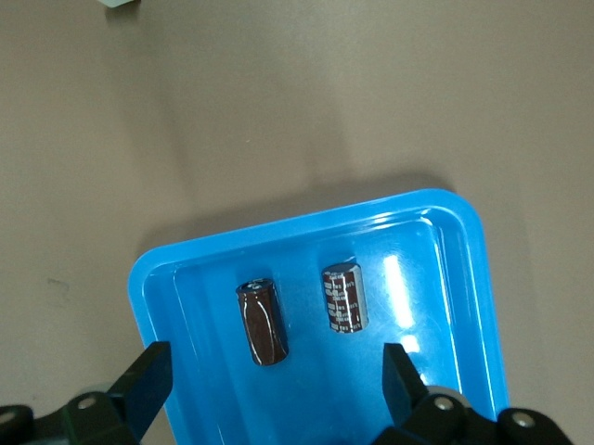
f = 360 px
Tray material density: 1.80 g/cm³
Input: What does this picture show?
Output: A blue plastic tray holding two dark brown cylindrical parts that look like capacitors sits on a plain beige-grey surface, with black gripper fingers at the bottom of the frame.
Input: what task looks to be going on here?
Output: The gripper seems to be positioned to pick or place small cylindrical parts in a tray.
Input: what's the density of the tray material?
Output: 1.80 g/cm³
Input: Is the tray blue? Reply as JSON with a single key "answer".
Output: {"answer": "yes"}
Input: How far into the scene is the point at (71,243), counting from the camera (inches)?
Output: 12.0
